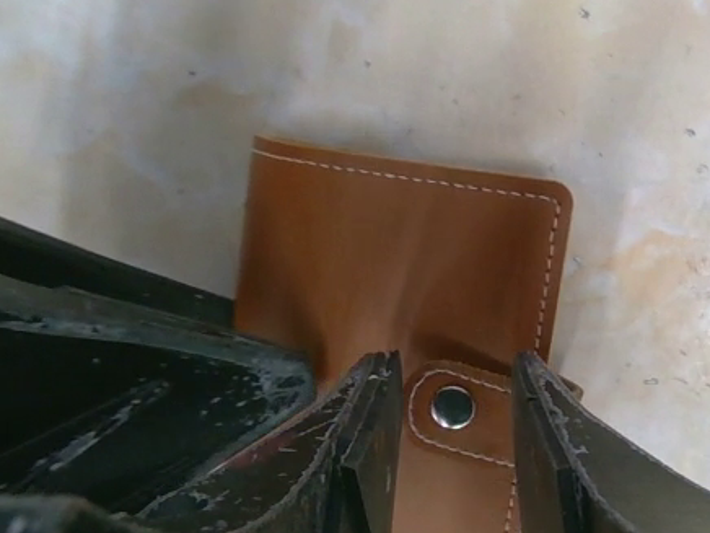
- Need to know if point 380,447 is further from the camera than point 323,334.
- no
- What distance is point 357,240 from the camera at?
- It's about 16.0 centimetres away.
- Give me the range from the camera to point 461,142.
- Looks like 16.6 centimetres.
- In three-dimensional space, how far apart are point 461,142 and point 357,240?
- Just about 3.5 centimetres.
- What is the depth value of point 96,476?
- Point 96,476 sits about 13.5 centimetres away.
- Based on this photo, what's the distance between point 398,106 and point 96,476?
- roughly 10.0 centimetres
